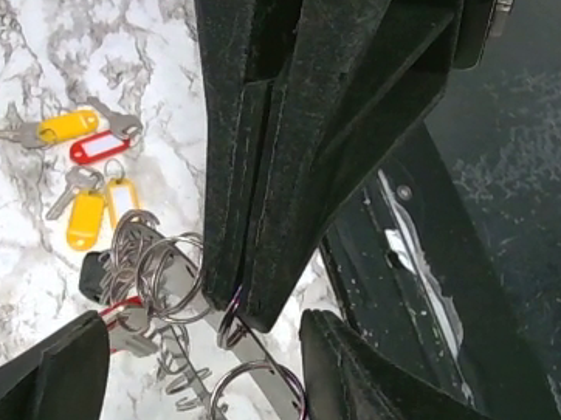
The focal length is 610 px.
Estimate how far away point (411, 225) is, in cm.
48.1
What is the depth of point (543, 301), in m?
0.467
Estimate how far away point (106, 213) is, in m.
0.449
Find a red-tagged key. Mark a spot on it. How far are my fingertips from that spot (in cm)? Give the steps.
Where the fingertips would meet: at (204, 324), depth ~ 14.9 cm
Red-tagged key: at (101, 146), depth ~ 47.4 cm
Ahead = object depth - fingertip depth = 47.4 - 14.9 = 32.5 cm
Right of the fingertips ~ -9.6 cm
Down from the fingertips ~ -9.8 cm
Total distance = sqrt(ahead**2 + right**2 + down**2) = sqrt(32.5**2 + (-9.6)**2 + (-9.8)**2) = 35.3 cm
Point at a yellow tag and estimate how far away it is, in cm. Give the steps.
Location: (81, 123)
Edges: (38, 135), (98, 117)
Size in the image = sqrt((98 - 38)**2 + (135 - 117)**2) = 63 px
Physical size ~ 4.8 cm
Distance = focal length * physical size / size in the image = 610 * 4.8 / 63 = 46.5 cm
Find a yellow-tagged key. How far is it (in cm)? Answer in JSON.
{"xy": [123, 194], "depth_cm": 45.7}
